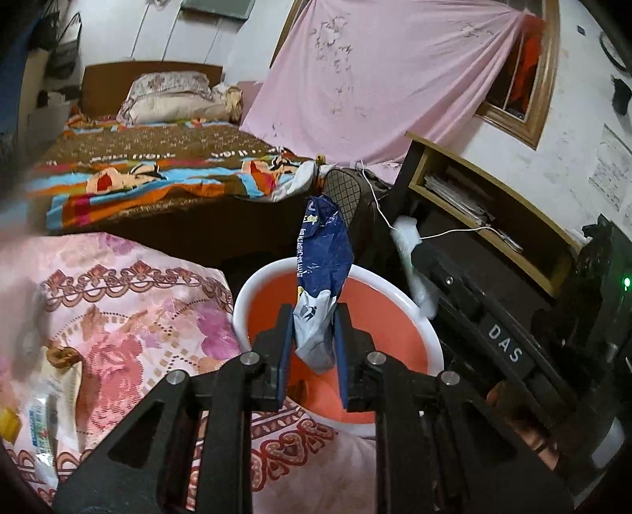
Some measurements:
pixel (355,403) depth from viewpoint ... 0.06 meters
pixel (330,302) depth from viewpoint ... 0.11 meters
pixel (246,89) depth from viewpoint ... 1.66 meters
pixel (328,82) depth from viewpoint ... 1.11 meters
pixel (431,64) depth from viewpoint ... 0.72 meters
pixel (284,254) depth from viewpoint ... 0.92 meters
